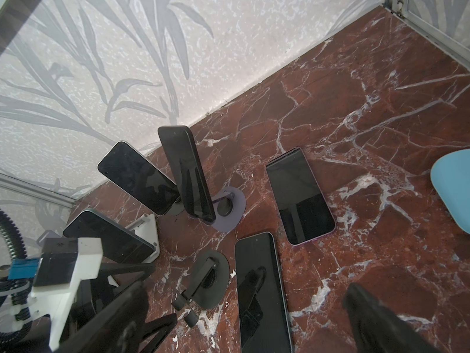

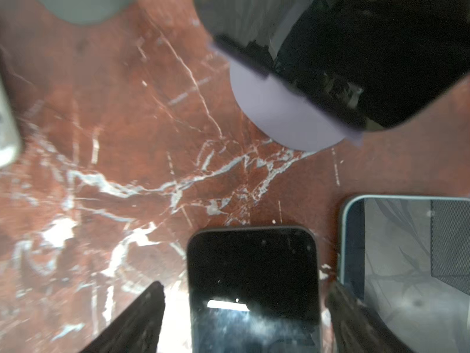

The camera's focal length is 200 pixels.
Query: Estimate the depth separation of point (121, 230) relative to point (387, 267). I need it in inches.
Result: 0.9 in.
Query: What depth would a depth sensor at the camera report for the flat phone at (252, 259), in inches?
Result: 4.2 in.
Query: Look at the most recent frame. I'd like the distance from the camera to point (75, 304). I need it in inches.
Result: 5.0 in.
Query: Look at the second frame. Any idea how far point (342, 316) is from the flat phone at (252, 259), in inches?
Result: 1.8 in.
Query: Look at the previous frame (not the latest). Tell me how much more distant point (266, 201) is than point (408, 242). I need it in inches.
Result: 4.9 in.
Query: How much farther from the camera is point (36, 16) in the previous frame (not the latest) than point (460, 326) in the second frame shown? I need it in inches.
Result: 12.2 in.
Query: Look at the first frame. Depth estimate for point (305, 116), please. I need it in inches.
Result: 14.8 in.
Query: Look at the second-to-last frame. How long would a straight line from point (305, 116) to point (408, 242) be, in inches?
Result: 9.7 in.
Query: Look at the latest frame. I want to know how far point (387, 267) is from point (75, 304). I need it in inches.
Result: 7.2 in.
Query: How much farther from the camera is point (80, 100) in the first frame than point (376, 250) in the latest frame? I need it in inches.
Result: 17.5 in.
